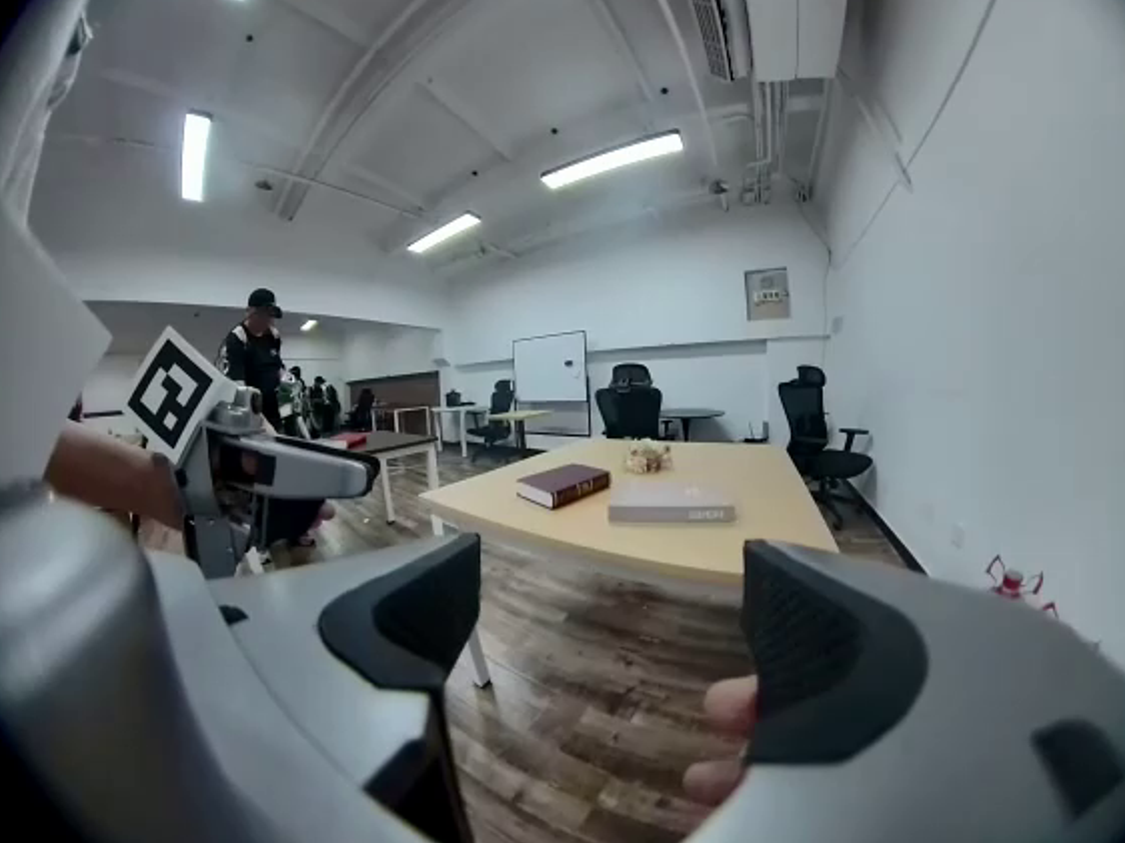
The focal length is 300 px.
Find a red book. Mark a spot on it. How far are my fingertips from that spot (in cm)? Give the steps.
Where the fingertips would meet: at (588, 536), depth ≈ 10.7 cm
Red book: at (563, 485), depth ≈ 73.8 cm
Ahead = object depth - fingertip depth = 73.8 - 10.7 = 63.1 cm
Right of the fingertips ≈ -10.3 cm
Down from the fingertips ≈ 17.5 cm
Total distance = sqrt(ahead^2 + right^2 + down^2) = sqrt(63.1^2 + (-10.3)^2 + 17.5^2) = 66.3 cm
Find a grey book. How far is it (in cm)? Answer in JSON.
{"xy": [671, 511], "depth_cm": 60.4}
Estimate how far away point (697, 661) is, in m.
0.889
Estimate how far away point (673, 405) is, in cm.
349.3
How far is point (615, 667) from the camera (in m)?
0.892
